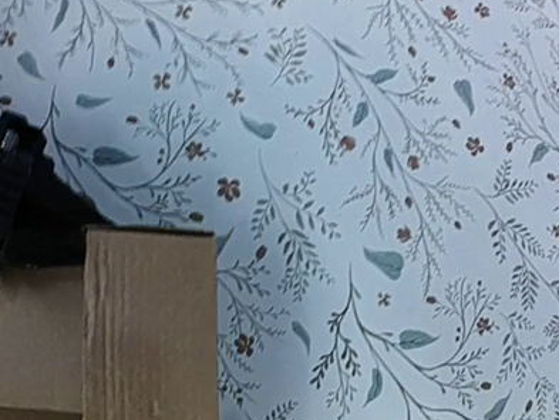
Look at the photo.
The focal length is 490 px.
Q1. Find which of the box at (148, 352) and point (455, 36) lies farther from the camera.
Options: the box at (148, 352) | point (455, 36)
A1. point (455, 36)

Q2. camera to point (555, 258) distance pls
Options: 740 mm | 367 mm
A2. 367 mm

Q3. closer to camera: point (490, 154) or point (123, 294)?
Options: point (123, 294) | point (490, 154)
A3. point (123, 294)

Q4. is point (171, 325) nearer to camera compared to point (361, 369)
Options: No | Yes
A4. Yes

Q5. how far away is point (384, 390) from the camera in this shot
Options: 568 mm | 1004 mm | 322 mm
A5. 322 mm

